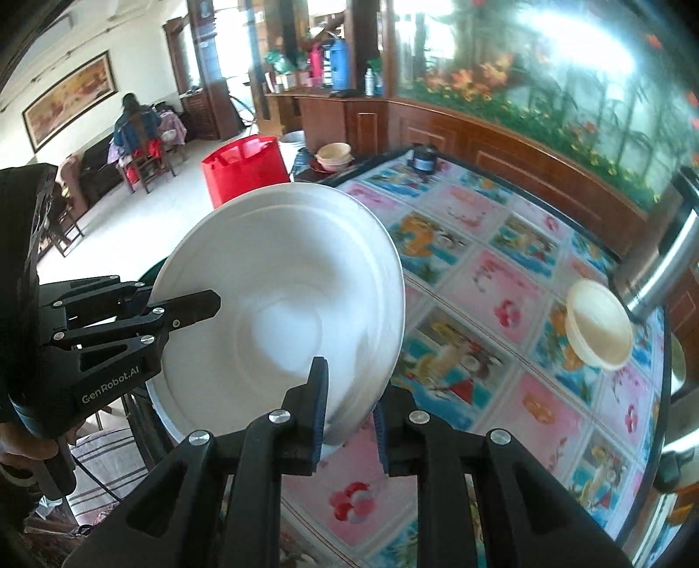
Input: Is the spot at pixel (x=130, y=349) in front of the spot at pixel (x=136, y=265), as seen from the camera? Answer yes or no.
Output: Yes
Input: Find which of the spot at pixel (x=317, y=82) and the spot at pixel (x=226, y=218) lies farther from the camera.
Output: The spot at pixel (x=317, y=82)
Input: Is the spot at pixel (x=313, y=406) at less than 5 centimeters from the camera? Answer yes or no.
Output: No
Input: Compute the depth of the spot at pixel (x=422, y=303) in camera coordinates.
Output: Approximately 33.2 centimeters
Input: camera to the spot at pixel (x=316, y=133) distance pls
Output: Approximately 150.1 centimeters
